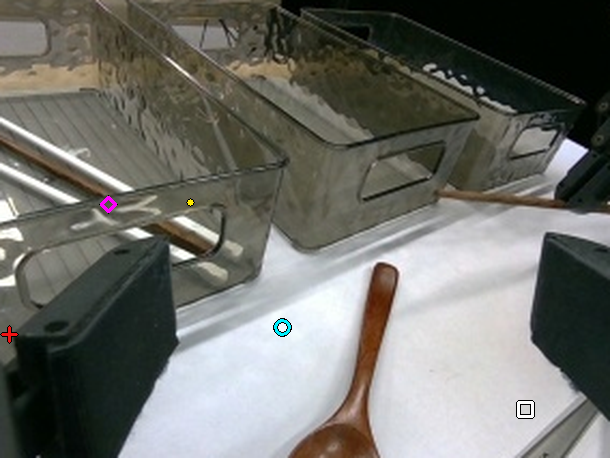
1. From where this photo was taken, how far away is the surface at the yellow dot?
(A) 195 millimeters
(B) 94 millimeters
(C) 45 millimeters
A
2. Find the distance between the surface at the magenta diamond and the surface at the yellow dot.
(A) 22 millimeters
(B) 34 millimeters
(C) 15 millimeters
B
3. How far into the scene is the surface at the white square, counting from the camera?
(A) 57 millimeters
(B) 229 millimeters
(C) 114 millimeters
B
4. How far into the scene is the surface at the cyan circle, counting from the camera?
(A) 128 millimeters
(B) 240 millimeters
B
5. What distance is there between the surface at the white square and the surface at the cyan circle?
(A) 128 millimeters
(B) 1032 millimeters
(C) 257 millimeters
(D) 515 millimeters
A
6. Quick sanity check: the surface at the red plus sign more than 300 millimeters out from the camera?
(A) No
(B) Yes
A
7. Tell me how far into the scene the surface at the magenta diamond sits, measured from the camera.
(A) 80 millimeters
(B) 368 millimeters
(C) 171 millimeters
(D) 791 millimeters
C
